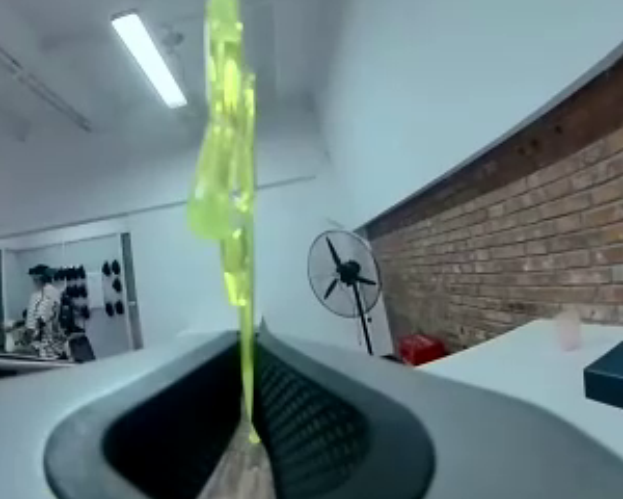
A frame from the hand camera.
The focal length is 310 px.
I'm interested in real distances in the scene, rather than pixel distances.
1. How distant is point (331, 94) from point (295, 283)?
1.959 m.
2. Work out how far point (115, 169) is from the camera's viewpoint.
3.285 m.
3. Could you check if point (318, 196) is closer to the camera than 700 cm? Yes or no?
Yes.
